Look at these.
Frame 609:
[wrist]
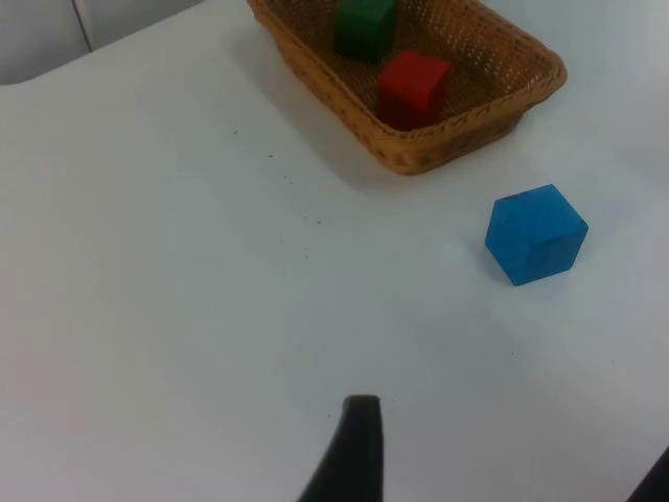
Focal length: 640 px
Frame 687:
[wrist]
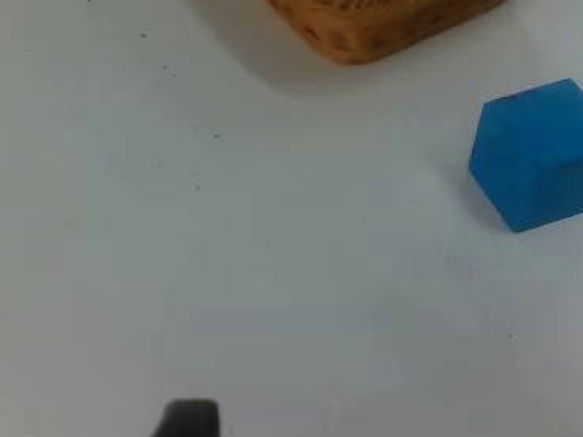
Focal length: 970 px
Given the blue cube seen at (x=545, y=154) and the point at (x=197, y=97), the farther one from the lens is the point at (x=197, y=97).
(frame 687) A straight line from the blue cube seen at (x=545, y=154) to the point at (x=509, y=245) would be 5.3 centimeters long.
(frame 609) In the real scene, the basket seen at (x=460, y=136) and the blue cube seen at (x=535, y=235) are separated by 11.3 centimeters, point to point.
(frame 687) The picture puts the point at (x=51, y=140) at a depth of 53.4 centimeters.
